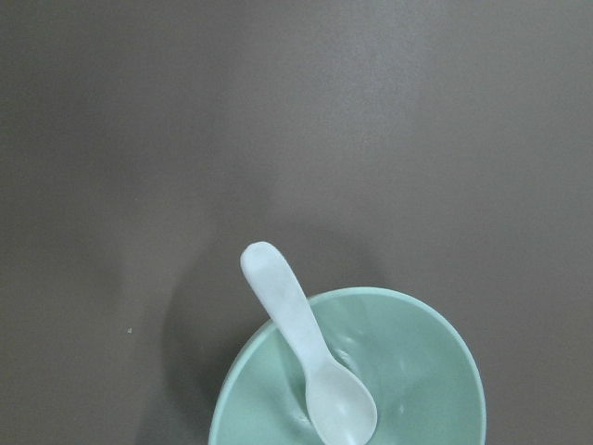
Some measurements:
Operator: Report the depth value at the spot at (x=545, y=376). Report lengths in mm. Just the number.
Robot: 294
Operator: Camera-to-spot at (x=170, y=113) range, in mm? Just the number.
Robot: 225
Operator: Estimate how far from the lens the spot at (x=53, y=82) is. Report lengths in mm. Just the number.
Robot: 209
Operator: How far is the spot at (x=319, y=51) from the spot at (x=545, y=376), in mm? Just the number.
Robot: 261
